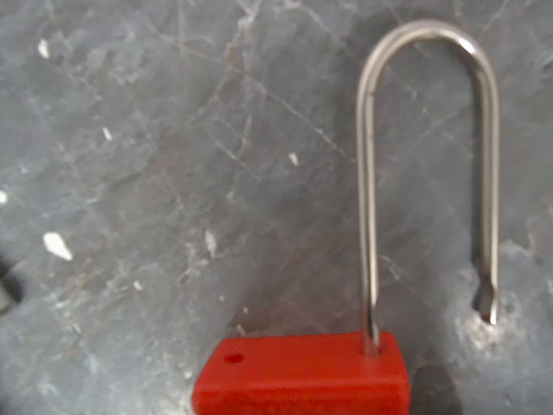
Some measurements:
[INFO] direct distance the point at (490,42)–the red padlock located at (304,391): 7 cm
[INFO] 3D dist the point at (17,220) to the point at (481,241): 10 cm
[INFO] the red padlock located at (304,391) z-depth: 7 cm
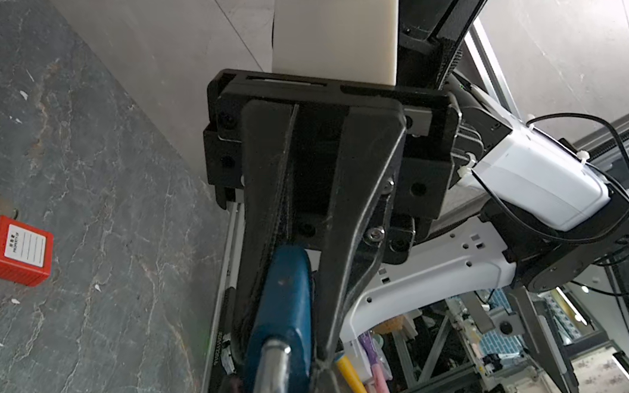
[INFO] direct distance the red padlock located at (13,246)–the point at (309,364): 30 cm
[INFO] 3D dist the point at (543,186) to the point at (398,91): 25 cm
[INFO] the red padlock located at (13,246) z-depth: 29 cm
